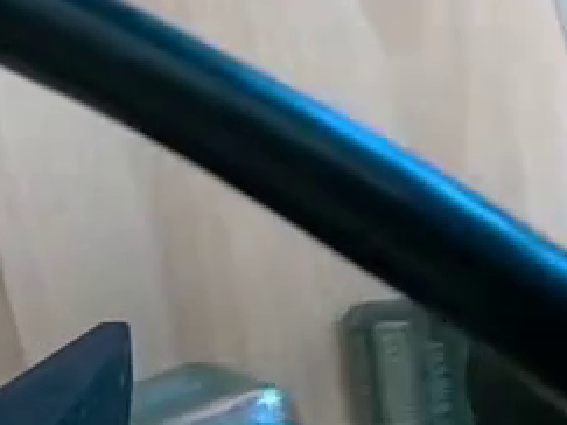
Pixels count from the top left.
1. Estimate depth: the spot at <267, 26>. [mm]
233
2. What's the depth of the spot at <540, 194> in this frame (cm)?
25.2
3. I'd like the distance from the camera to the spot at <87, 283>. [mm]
205
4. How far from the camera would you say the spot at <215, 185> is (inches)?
8.7
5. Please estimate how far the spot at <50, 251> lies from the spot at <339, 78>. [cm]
10.2
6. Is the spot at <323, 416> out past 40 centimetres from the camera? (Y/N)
N
